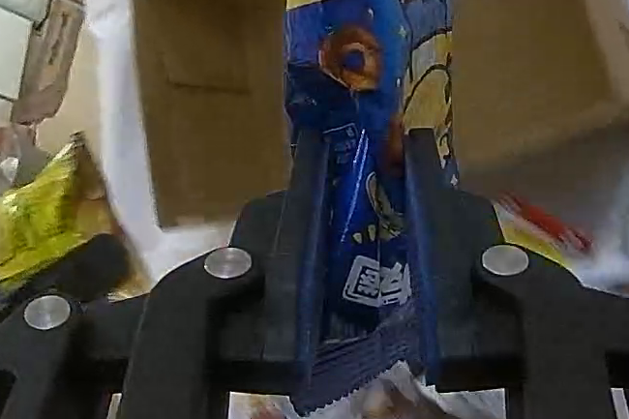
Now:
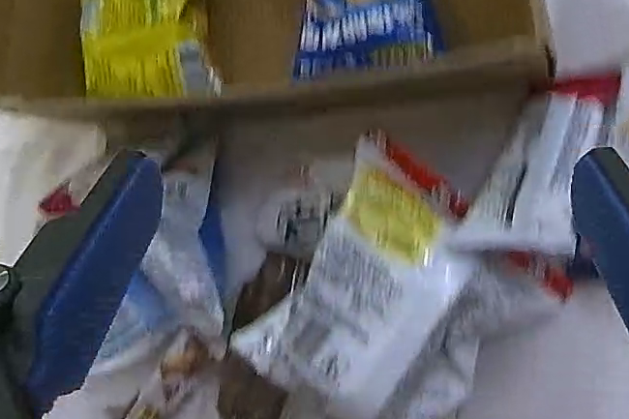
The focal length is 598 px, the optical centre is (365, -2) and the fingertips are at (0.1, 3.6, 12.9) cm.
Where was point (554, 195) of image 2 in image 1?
out of view
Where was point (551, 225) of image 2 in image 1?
out of view
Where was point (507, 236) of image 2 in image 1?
out of view
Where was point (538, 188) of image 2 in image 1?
out of view
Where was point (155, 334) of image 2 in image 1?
[355, 390]
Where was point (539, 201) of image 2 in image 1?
out of view
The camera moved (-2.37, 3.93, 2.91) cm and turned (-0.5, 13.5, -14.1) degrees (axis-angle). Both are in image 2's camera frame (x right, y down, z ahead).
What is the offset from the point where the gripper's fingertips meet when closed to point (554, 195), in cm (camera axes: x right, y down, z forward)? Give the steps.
Match in image 1: out of view, so can't triangulate
Estimated depth ≈ 19.3 cm
Right of the camera ≈ 6.6 cm
Down from the camera ≈ 6.9 cm
From the fingertips = (right, down, depth) - fingertips = (6.6, 6.9, 19.3) - (0.1, 3.6, 12.9) = (6.5, 3.3, 6.4) cm
Between the fingers? no
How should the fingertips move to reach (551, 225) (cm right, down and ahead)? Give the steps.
Match in image 1: out of view, so can't triangulate
Estimated depth ≈ 18.4 cm
Right of the camera ≈ 6.2 cm
Down from the camera ≈ 7.7 cm
From the fingertips = (right, down, depth) - fingertips = (6.2, 7.7, 18.4) - (0.1, 3.6, 12.9) = (6.1, 4.1, 5.5) cm
Between the fingers? no
